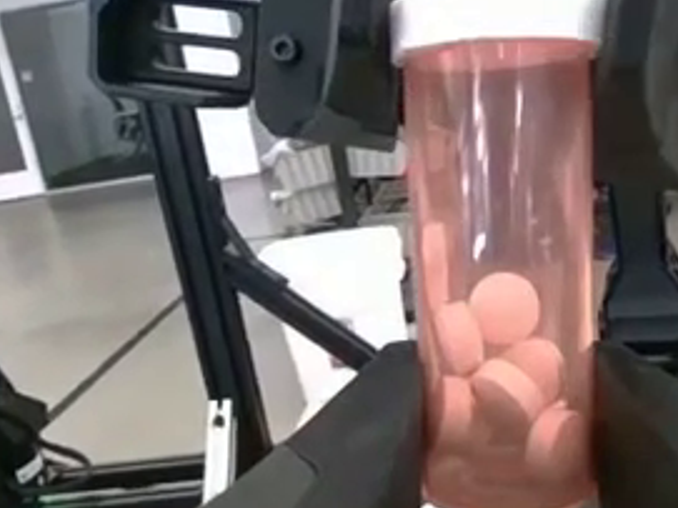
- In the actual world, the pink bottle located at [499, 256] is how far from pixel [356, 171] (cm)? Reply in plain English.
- distance from the pink bottle located at [499, 256] to pixel [356, 171] is roughly 262.4 cm
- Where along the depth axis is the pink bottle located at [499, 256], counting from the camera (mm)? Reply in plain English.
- The z-distance from the camera to the pink bottle located at [499, 256] is 95 mm.
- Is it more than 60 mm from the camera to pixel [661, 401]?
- yep
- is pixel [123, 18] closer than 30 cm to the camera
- yep
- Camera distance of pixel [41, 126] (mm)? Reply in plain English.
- Pixel [41, 126] sits 5150 mm from the camera.
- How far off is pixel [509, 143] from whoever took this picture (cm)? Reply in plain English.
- In camera coordinates, pixel [509, 143] has a depth of 9.4 cm.
